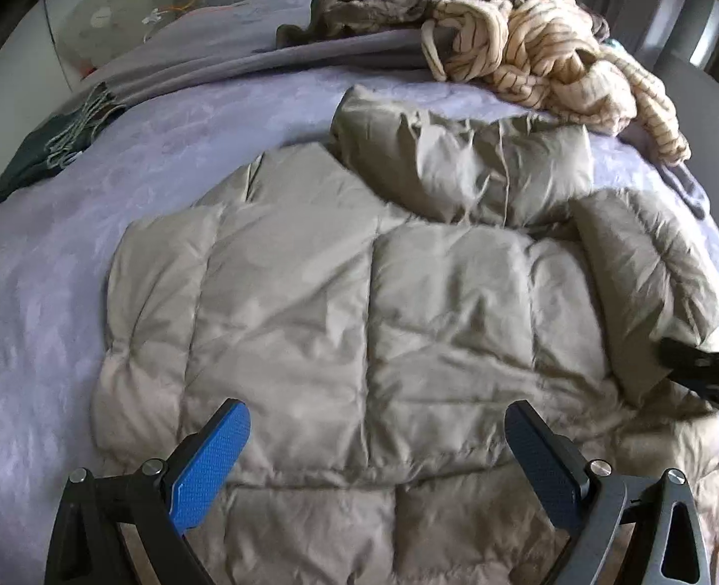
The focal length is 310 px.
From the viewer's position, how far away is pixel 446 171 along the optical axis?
0.194 metres

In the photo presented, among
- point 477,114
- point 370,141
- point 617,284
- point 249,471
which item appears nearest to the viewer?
point 249,471

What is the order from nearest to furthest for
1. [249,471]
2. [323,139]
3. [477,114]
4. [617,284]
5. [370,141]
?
1. [249,471]
2. [617,284]
3. [370,141]
4. [323,139]
5. [477,114]

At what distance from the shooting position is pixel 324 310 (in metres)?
0.156

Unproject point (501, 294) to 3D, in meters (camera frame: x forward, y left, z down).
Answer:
(0.161, -0.080, 0.000)

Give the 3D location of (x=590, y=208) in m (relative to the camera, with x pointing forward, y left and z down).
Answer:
(0.174, -0.167, -0.065)

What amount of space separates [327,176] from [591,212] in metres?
0.191

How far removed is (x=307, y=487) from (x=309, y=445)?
23 millimetres

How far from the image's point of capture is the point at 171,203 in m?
0.235

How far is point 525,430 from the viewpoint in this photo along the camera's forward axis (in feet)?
0.266

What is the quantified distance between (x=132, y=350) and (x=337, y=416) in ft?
0.412

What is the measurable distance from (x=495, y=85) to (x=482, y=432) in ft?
1.641

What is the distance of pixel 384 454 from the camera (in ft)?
0.413

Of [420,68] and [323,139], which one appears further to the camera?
[420,68]

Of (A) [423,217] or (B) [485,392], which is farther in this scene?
(A) [423,217]

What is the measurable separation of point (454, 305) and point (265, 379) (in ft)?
0.338

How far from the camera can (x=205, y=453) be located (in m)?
0.072

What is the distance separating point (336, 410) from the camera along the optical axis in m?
0.133

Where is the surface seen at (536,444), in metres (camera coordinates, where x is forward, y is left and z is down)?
(0.073, -0.053, 0.045)

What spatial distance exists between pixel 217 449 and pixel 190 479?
0.74 inches

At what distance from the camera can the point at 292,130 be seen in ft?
0.941

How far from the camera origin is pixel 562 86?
32.9 cm
